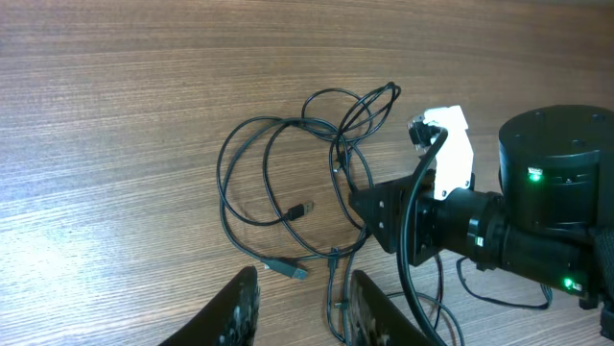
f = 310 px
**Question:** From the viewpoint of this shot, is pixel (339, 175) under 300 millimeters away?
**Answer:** No

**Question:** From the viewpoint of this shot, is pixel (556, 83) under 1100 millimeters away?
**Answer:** Yes

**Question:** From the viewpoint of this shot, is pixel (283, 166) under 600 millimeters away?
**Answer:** Yes

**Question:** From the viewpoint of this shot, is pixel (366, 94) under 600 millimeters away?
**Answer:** Yes

